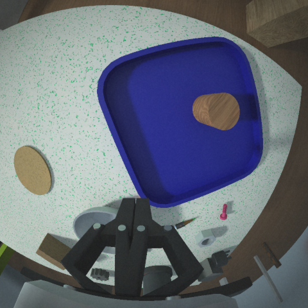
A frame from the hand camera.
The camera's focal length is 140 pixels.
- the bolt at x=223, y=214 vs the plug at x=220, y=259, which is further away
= plug
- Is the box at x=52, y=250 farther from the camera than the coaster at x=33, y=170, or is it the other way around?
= box
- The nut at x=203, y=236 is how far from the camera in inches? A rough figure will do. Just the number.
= 10
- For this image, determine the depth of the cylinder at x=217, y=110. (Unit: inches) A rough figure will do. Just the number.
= 5
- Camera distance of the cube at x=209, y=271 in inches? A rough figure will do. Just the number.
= 11
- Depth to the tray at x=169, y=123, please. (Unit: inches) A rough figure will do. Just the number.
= 7
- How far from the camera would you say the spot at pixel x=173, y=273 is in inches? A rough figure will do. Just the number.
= 13
